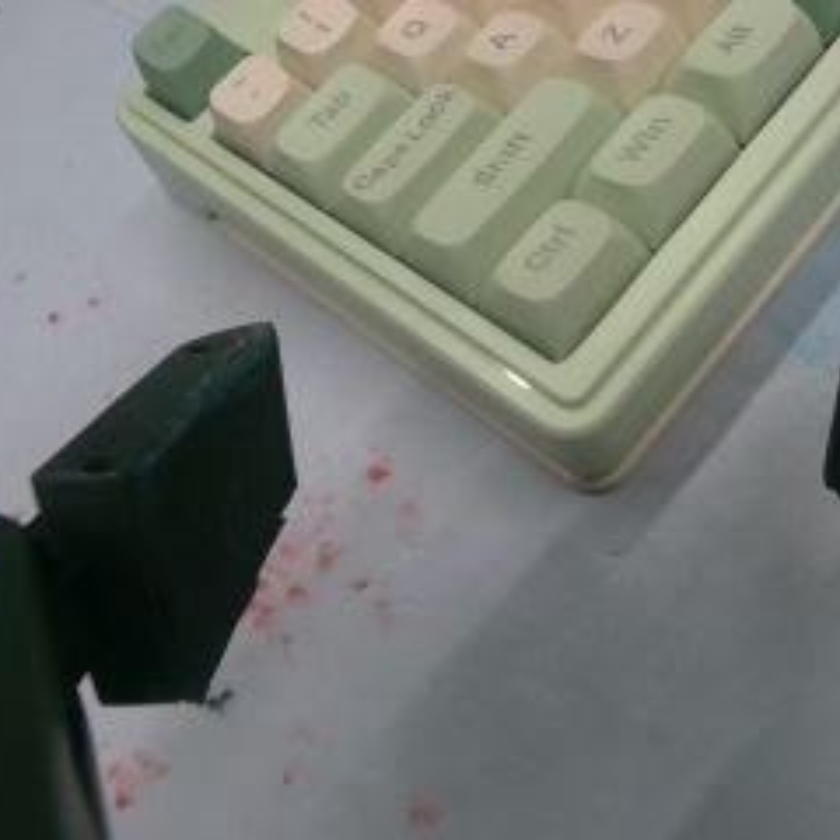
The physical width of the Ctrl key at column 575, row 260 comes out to 2 centimeters.
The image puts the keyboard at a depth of 12 centimeters.
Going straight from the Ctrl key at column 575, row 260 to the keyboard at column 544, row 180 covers 2 centimeters.
